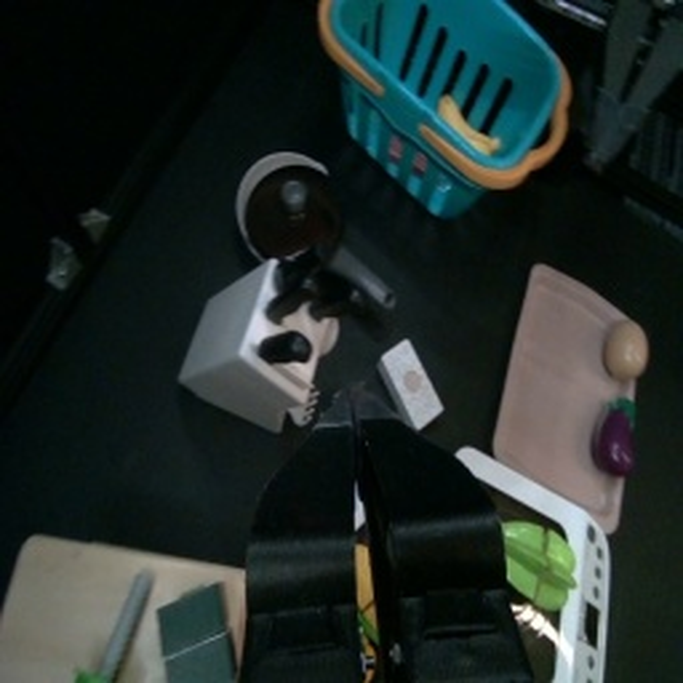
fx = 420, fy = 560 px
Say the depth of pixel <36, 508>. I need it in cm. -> I'd estimate 34.5 centimetres.
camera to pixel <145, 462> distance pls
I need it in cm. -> Looks like 37.1 centimetres.
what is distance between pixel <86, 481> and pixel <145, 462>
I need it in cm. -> roughly 4.8 centimetres
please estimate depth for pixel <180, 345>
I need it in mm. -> Looks like 405 millimetres.
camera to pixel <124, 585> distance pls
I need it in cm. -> Pixel <124, 585> sits about 25.5 centimetres away.
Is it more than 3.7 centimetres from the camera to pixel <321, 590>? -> Yep
